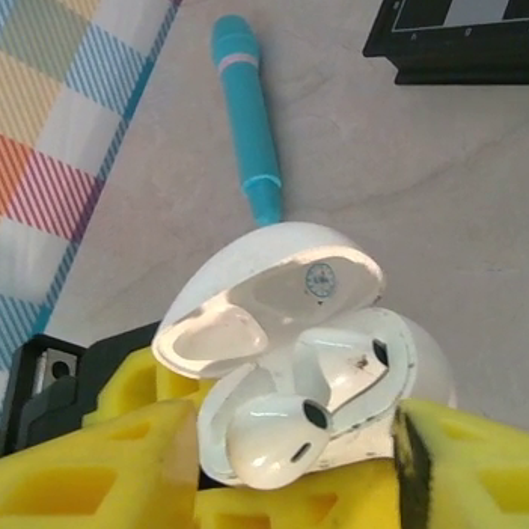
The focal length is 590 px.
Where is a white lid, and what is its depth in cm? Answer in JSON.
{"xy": [281, 281], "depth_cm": 10.2}
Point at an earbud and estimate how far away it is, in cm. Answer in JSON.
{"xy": [278, 434], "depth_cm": 9.6}
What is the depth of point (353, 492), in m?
0.099
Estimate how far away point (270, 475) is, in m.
0.098
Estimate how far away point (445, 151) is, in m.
0.380
